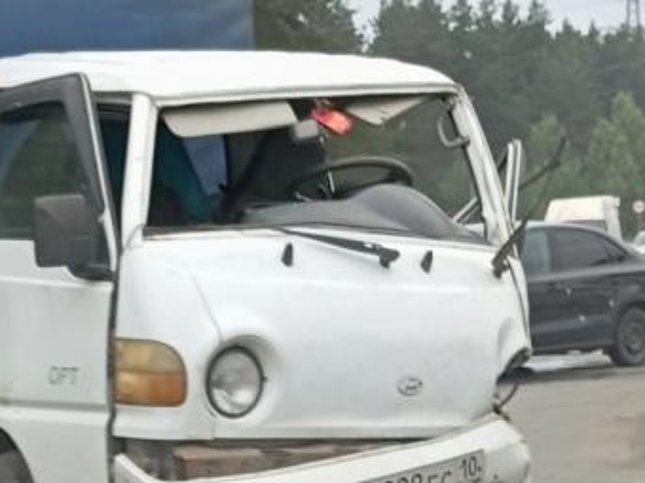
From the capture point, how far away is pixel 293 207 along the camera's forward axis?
6488 millimetres

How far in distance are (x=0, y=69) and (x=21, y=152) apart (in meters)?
0.45

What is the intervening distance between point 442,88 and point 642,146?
2631 inches

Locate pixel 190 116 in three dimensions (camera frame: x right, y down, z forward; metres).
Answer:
(-0.47, -0.45, 6.42)

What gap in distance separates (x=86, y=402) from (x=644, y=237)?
48536 millimetres

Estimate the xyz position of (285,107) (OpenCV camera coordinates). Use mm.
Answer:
(-139, -507, 6732)

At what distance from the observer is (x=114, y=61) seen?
6601mm

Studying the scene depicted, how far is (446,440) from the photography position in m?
6.17

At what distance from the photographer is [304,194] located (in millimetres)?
7114

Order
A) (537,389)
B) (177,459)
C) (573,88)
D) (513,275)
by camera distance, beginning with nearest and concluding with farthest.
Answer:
(177,459) → (513,275) → (537,389) → (573,88)

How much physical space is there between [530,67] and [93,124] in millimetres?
37300

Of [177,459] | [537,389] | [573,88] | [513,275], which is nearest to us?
[177,459]

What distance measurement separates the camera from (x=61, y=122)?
6.31 m

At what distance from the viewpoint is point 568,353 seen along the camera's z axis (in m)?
18.9

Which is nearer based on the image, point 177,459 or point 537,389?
point 177,459

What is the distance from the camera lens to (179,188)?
21.5 ft

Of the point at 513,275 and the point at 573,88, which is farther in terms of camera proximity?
the point at 573,88

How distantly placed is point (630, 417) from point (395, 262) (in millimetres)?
8274

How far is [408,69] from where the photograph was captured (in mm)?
7378

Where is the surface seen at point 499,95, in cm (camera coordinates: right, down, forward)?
(325, -267, 3264)

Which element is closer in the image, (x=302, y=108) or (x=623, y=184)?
(x=302, y=108)

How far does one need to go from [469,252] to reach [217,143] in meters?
1.19

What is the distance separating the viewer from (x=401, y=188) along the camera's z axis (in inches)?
272
